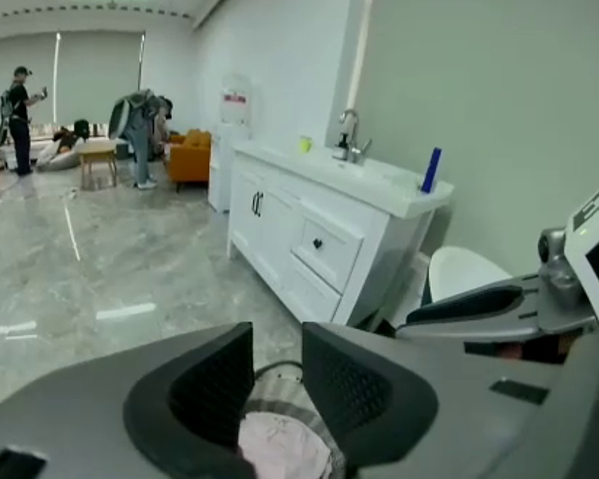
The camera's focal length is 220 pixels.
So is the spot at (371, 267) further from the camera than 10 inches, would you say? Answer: yes
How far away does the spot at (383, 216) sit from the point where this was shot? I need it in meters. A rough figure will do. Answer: 0.57
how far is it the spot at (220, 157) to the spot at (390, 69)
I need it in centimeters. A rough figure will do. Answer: 155
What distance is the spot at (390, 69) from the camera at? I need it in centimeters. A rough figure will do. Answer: 99
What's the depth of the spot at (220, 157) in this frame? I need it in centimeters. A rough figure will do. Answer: 187
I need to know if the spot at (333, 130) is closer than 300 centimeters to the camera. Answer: yes
